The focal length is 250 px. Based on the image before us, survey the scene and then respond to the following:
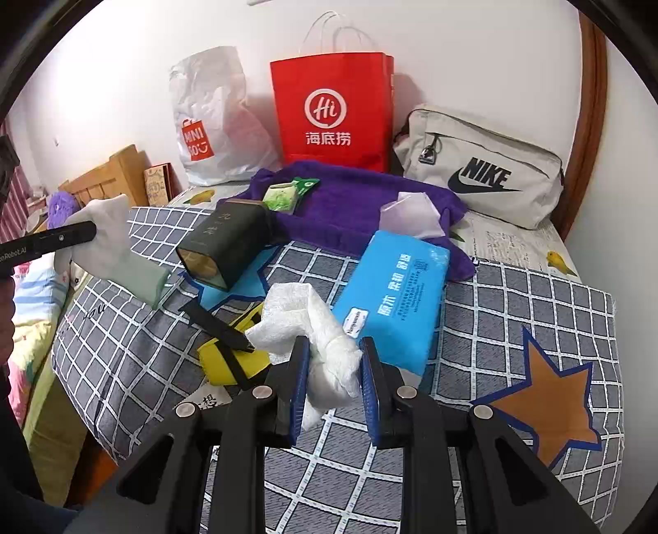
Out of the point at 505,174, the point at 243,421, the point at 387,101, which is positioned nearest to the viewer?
the point at 243,421

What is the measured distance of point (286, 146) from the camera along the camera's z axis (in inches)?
19.63

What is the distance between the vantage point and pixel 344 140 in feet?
1.465

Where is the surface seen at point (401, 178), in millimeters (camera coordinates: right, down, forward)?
(123, -187, 431)

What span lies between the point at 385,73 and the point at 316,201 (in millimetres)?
280

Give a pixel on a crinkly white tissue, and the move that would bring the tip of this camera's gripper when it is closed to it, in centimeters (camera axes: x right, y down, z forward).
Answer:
(312, 329), offset (-1.1, -1.3, -1.1)

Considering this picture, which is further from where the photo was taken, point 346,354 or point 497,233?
point 497,233

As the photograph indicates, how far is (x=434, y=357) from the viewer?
0.739ft

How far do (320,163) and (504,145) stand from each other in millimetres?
374

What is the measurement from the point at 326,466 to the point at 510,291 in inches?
11.30

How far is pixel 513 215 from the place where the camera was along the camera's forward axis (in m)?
0.379

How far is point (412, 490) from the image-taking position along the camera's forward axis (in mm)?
41

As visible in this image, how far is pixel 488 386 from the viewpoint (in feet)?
0.640

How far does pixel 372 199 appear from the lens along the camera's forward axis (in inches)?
17.01

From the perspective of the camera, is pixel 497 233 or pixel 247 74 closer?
pixel 497 233

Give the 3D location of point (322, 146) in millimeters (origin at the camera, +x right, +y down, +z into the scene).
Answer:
(-24, -274, 471)

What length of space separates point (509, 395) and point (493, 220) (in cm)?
33.4

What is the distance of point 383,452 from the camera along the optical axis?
168 millimetres
